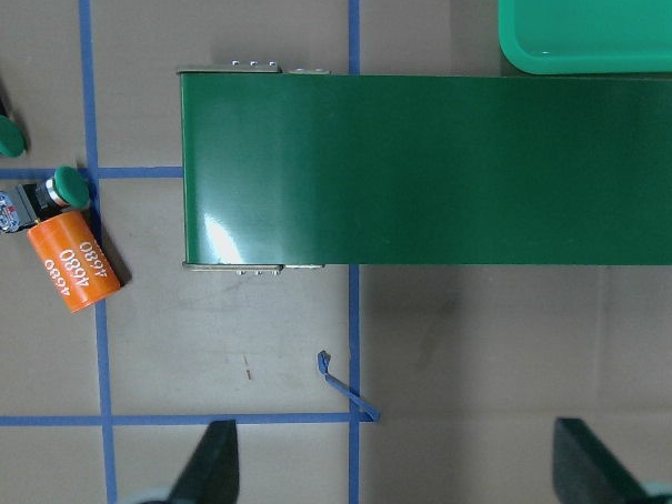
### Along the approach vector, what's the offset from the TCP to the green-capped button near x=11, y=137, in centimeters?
The approach depth from the fingertips to the green-capped button near x=11, y=137 is about 30.0cm.

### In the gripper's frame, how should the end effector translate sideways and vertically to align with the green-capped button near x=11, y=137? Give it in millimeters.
In the gripper's own frame, pointing the fingers straight at the green-capped button near x=11, y=137 calls for a shift of 315mm to the left and 116mm up.

